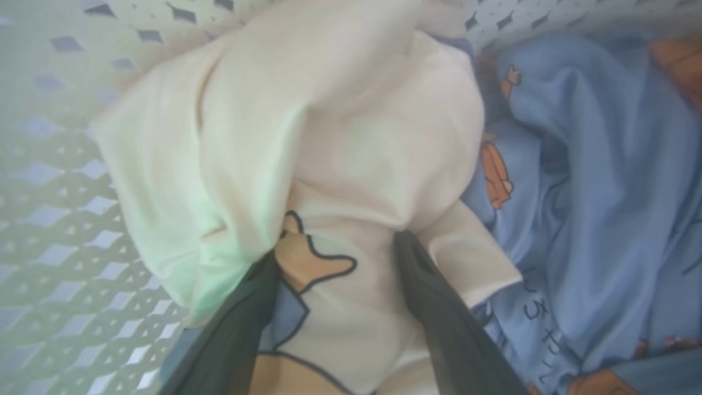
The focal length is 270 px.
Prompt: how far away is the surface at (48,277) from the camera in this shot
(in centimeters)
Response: 9.1 centimetres.

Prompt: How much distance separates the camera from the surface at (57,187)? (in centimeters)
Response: 9.1 centimetres.

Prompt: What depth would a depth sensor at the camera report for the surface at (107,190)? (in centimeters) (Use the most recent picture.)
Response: 10.9 centimetres.

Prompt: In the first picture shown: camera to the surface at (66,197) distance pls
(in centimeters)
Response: 9.5 centimetres.

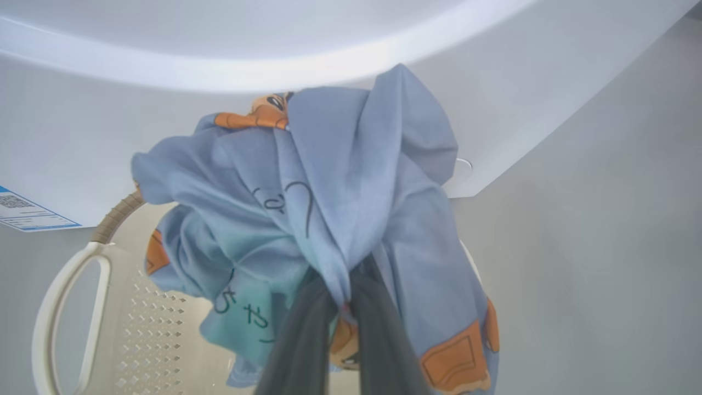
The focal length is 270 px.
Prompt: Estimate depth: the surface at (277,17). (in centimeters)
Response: 15.7 centimetres.

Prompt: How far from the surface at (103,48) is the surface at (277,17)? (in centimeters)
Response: 10.2 centimetres.

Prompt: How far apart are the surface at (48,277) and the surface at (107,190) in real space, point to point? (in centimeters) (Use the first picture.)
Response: 3.7 centimetres.

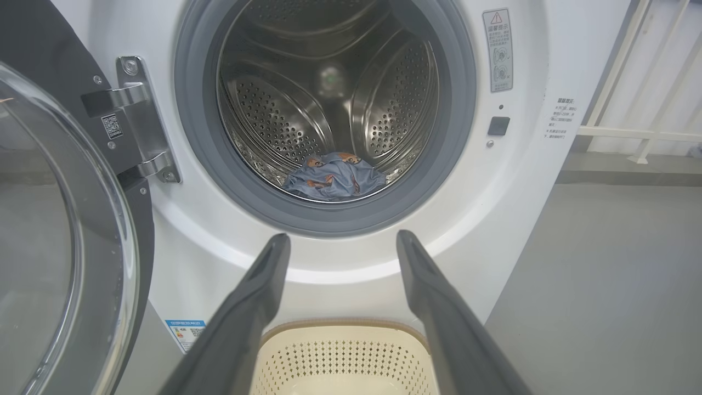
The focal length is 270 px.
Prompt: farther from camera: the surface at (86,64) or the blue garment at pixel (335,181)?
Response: The blue garment at pixel (335,181).

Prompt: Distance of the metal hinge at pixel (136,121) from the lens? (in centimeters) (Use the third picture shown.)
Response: 27.7 centimetres.

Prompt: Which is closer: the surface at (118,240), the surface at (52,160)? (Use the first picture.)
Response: The surface at (52,160).

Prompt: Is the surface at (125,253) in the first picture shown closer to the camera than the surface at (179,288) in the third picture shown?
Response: Yes.

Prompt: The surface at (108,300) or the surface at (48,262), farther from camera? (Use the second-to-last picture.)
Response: The surface at (48,262).

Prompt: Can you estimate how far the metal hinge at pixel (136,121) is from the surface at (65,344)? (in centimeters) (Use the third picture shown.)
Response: 20.9 centimetres.

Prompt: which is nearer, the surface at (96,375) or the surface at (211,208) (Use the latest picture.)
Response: The surface at (96,375).

